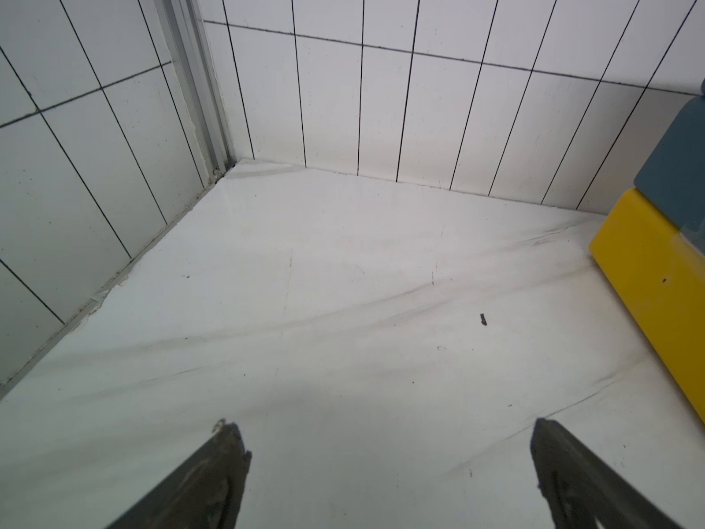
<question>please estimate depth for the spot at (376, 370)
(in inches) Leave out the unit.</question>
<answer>8.2</answer>
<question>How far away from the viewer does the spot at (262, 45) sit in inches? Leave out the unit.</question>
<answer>13.9</answer>
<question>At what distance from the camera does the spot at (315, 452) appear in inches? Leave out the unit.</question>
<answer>6.8</answer>
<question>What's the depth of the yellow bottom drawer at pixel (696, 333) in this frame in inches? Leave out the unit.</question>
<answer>7.3</answer>
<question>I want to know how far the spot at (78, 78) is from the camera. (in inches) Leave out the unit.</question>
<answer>10.5</answer>
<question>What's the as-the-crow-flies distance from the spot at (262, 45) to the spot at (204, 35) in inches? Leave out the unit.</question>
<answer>2.6</answer>
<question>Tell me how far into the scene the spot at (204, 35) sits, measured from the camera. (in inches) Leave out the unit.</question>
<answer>14.0</answer>
